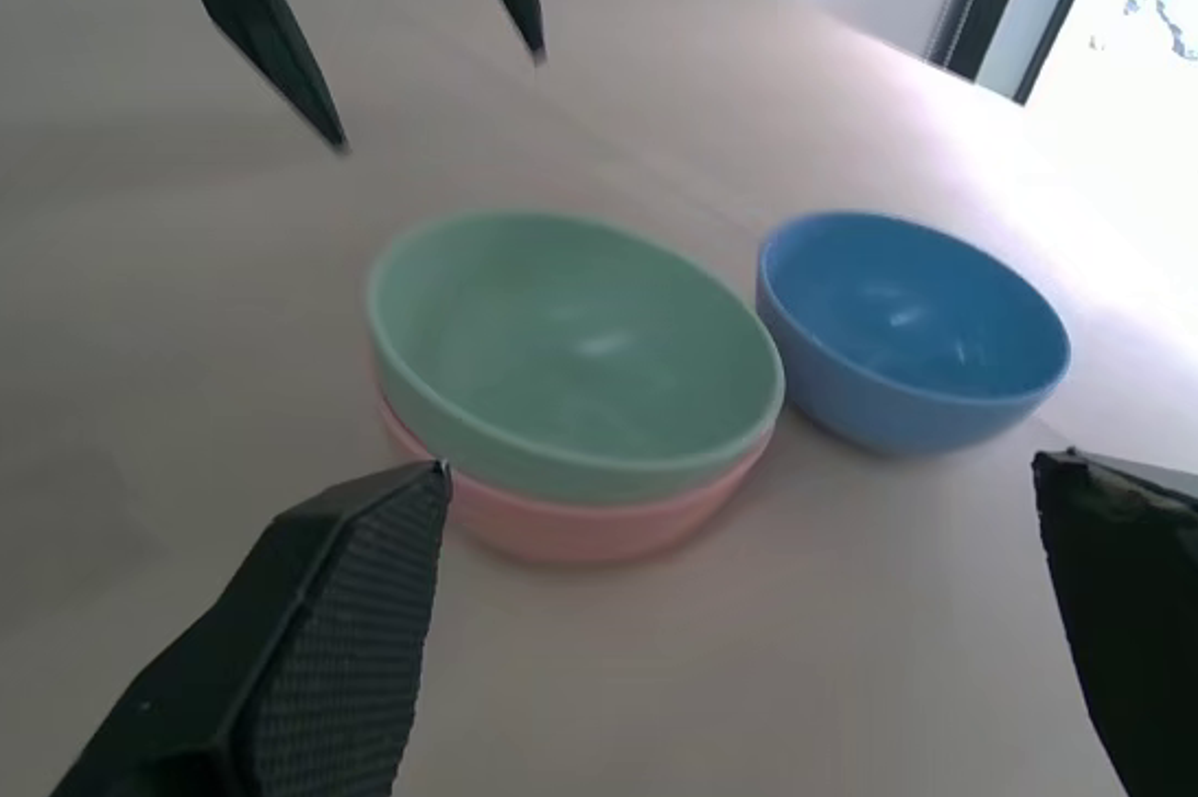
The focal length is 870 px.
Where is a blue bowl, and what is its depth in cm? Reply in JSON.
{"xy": [918, 349], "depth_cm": 38.0}
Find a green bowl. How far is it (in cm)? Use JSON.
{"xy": [557, 355], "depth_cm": 32.4}
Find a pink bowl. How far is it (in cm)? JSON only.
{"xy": [537, 530], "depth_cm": 25.2}
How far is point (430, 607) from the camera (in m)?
0.093
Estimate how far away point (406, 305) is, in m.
0.280
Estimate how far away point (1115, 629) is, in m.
0.082
